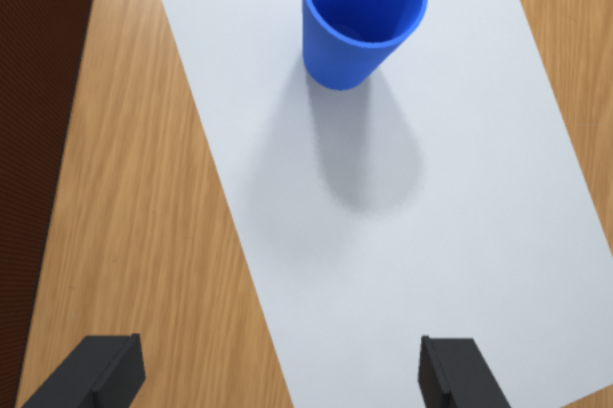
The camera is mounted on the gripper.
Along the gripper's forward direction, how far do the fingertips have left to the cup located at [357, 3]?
261 mm forward.
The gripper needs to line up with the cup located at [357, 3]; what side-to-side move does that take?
Just about 34 mm right.
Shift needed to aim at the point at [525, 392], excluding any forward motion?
Needs 159 mm right and 158 mm down to point at the point at [525, 392].
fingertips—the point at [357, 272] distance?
Roughly 219 mm.
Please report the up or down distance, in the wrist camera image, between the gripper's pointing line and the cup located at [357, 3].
Go 111 mm up.
